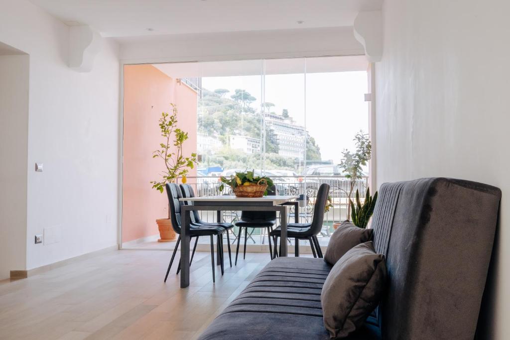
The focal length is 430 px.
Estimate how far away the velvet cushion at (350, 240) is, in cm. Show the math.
Opposite edges: (324, 260), (372, 229)
True size ≈ 32.9 cm
Size in the image = √((372 - 324)² + (260 - 229)²) = 57 px
Distance = focal length × true size / size in the image = 430 × 32.9 / 57 = 248.2 cm
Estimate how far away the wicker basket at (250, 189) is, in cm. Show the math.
Opposite edges: (234, 194), (267, 186)
True size ≈ 31.3 cm
Size in the image = √((267 - 234)² + (194 - 186)²) = 34 px
Distance = focal length × true size / size in the image = 430 × 31.3 / 34 = 395.9 cm
